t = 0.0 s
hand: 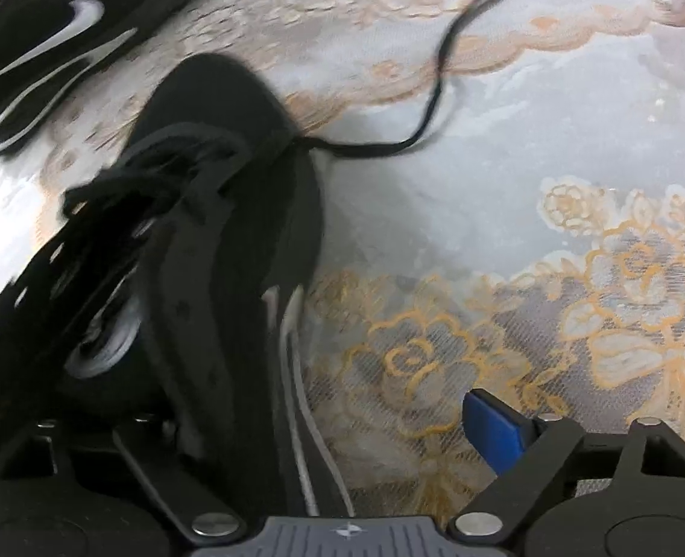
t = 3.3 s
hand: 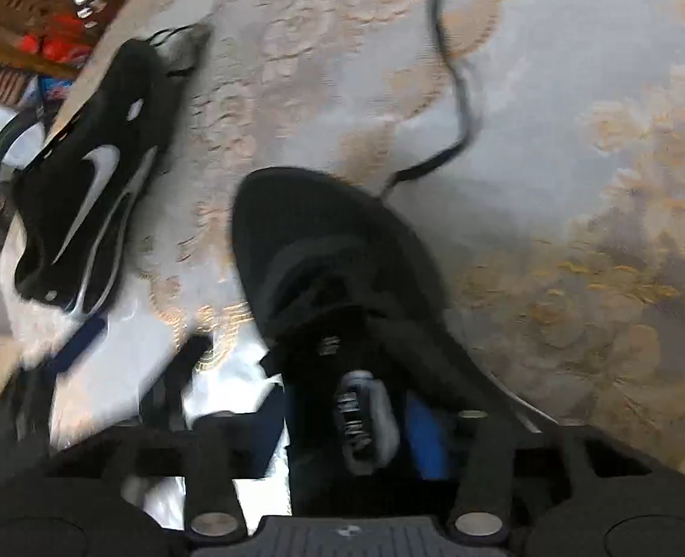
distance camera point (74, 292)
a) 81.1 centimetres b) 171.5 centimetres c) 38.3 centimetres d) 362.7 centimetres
c
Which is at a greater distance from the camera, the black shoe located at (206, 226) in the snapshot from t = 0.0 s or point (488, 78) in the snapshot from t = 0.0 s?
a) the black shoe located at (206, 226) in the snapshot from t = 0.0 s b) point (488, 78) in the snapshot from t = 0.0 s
b
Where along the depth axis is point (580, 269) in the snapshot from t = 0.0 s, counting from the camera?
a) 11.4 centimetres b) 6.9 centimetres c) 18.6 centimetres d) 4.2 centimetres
c
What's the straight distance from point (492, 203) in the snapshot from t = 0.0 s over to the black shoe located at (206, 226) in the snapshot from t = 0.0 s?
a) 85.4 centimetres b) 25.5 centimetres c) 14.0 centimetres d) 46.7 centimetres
c
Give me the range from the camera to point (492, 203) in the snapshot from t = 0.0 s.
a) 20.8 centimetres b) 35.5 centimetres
a
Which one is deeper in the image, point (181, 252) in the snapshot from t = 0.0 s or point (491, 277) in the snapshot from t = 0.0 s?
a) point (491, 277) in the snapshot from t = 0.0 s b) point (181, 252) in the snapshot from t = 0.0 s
a
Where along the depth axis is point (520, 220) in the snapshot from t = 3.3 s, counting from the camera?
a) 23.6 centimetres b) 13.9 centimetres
a
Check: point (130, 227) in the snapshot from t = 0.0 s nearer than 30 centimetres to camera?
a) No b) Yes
b
